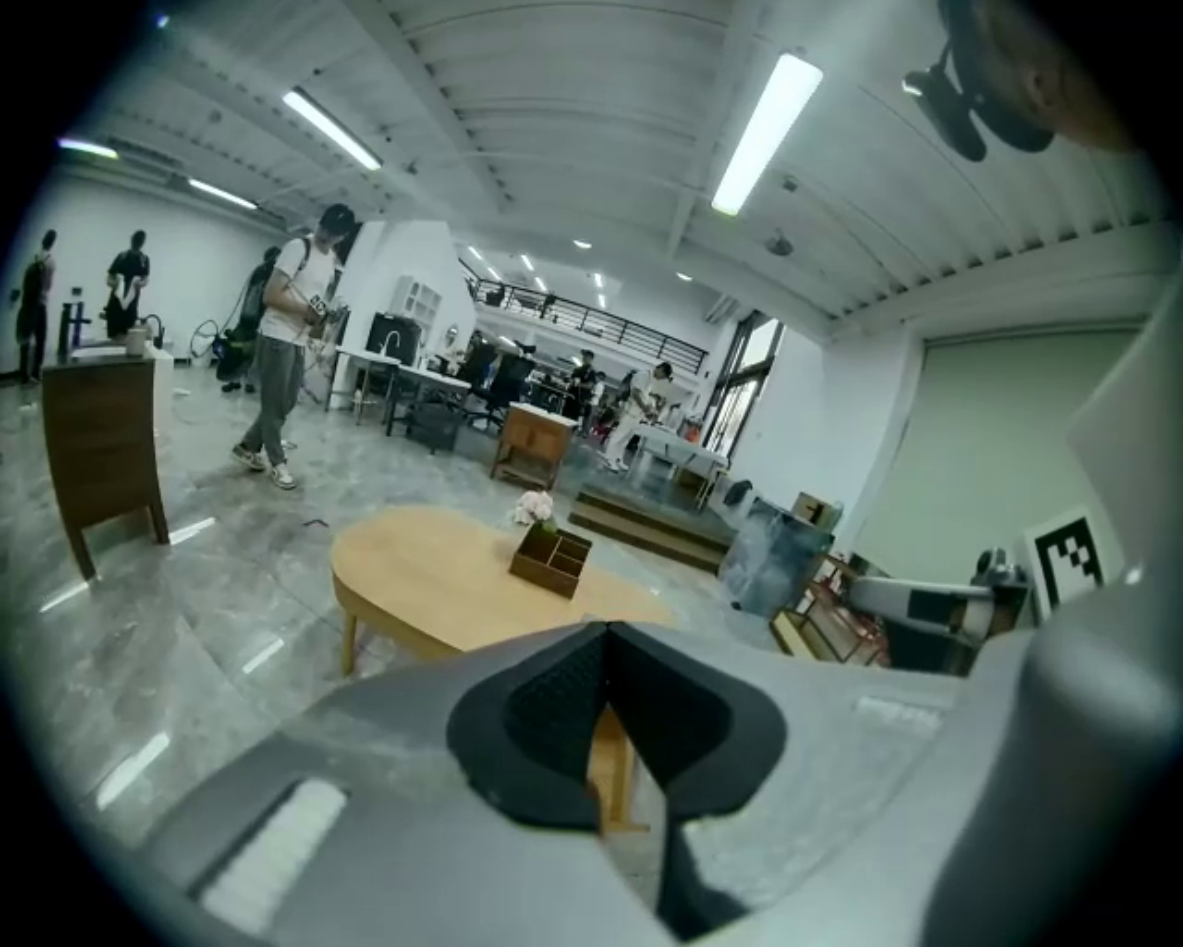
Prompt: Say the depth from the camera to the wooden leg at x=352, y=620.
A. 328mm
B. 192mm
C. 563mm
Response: C

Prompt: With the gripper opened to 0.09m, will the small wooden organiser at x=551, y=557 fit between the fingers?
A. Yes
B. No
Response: B

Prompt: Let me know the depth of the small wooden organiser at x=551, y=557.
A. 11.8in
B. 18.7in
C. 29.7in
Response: C

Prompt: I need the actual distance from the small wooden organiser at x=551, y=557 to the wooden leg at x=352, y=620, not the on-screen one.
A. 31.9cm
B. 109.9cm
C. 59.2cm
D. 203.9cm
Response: C

